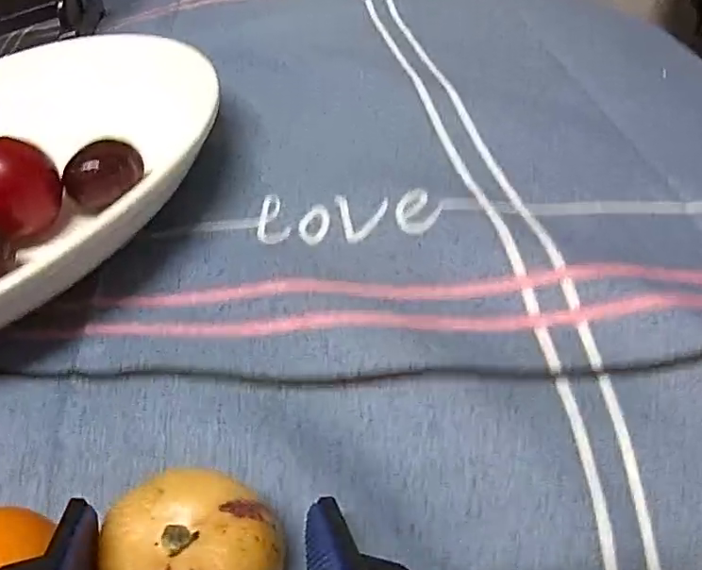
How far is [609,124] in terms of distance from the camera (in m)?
0.254

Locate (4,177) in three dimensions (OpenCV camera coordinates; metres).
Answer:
(-0.121, -0.043, 0.179)

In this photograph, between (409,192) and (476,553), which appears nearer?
(476,553)

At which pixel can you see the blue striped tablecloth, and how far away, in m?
(447, 412), 0.148 m

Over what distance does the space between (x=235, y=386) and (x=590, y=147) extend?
7.24 inches

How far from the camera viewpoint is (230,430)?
145mm

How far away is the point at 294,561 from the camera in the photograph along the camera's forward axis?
0.121m

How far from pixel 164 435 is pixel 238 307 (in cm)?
4.9

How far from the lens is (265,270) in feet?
0.623

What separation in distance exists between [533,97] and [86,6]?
36.1 centimetres

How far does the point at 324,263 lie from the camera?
19.0 centimetres

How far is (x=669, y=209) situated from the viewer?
8.08 inches

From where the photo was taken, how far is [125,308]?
18.1 centimetres

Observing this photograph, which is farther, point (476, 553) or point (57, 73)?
point (57, 73)

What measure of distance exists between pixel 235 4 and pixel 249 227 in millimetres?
263

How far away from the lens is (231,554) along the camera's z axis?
0.328 feet

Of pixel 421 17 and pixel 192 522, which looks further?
pixel 421 17

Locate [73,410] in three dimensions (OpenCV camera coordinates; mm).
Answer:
(-79, 36, 150)
